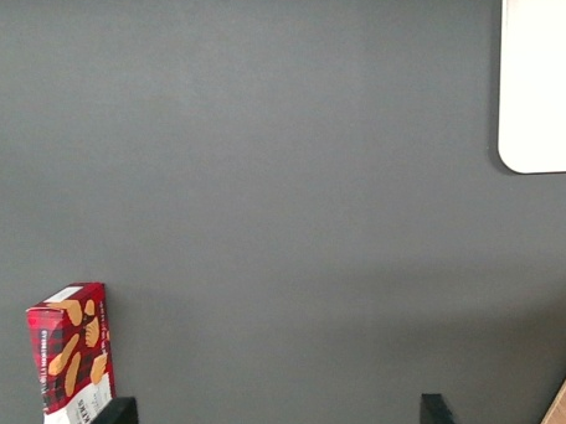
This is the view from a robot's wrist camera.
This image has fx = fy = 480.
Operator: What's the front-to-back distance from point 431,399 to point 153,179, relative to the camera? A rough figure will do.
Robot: From the viewpoint, point 153,179 is farther than point 431,399 by approximately 19 inches.
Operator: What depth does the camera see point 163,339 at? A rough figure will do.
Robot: The distance from the camera to point 163,339 is 25 inches.
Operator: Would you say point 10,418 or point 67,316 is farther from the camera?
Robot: Seen from the camera, of point 10,418 and point 67,316 the further one is point 10,418.
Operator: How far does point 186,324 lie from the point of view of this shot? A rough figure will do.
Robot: From the viewpoint of this photo, point 186,324 is 25 inches away.
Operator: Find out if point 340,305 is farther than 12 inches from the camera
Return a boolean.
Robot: True
